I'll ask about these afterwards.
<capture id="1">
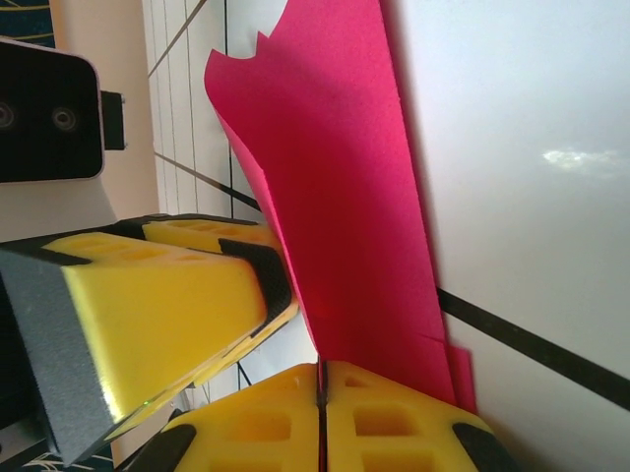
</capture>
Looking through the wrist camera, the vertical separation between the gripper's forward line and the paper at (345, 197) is 0.040 m up.
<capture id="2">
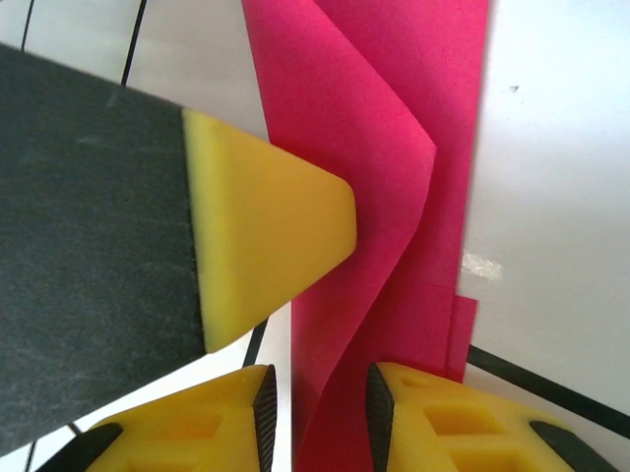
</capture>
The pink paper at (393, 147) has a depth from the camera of 0.090 m.
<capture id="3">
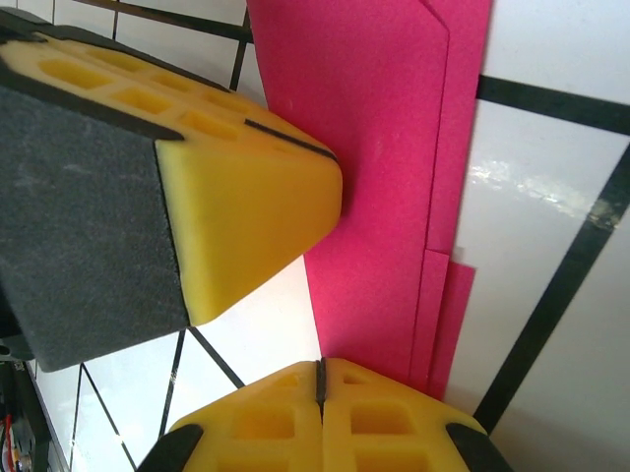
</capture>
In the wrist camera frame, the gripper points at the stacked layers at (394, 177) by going up.
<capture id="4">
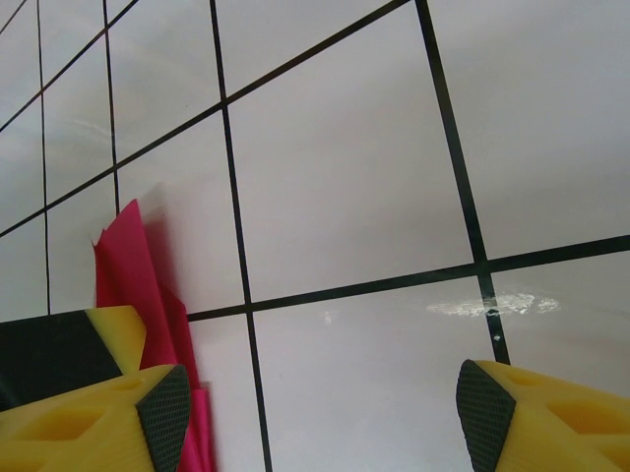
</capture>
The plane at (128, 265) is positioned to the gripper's left.
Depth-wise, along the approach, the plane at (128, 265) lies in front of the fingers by 0.116 m.
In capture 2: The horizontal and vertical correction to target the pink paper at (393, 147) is 0.016 m right and 0.051 m up.
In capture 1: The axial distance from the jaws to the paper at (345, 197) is 0.020 m.
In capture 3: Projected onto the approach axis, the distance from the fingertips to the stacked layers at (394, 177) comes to 0.009 m.
